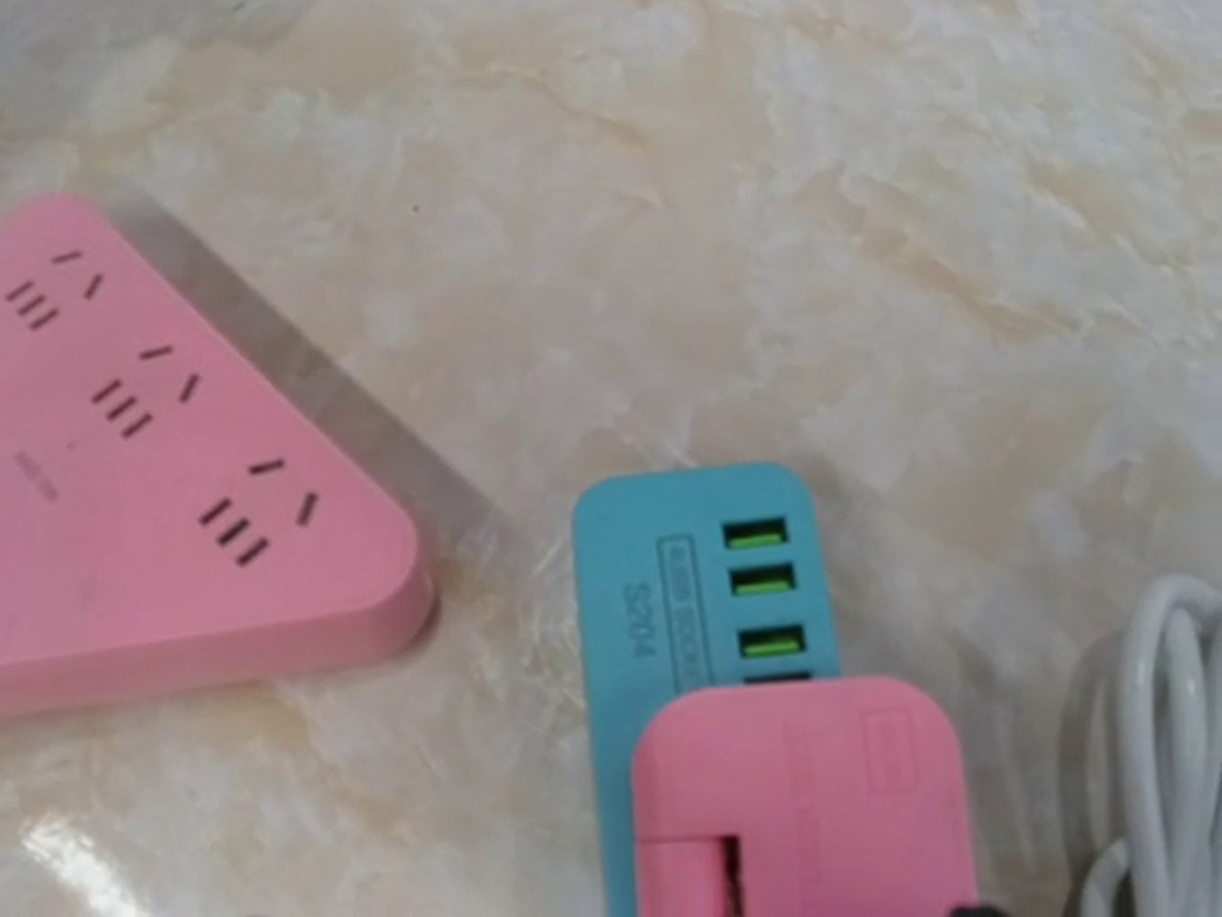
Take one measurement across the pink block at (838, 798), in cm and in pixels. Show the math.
Physical span ≈ 5.6 cm
Edge pixels: (635, 805), (965, 794)
Span in the image = √((965 - 635)² + (805 - 794)²) = 330 px
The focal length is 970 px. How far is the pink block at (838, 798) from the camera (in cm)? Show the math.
Depth = focal length × physical span / span in the image = 970 × 5.6 / 330 = 16.5 cm
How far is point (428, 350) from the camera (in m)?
0.242
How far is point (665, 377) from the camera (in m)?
0.237
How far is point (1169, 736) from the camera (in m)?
0.170
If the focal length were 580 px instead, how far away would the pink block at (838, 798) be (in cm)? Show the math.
Depth = focal length × physical span / span in the image = 580 × 5.6 / 330 = 9.8 cm
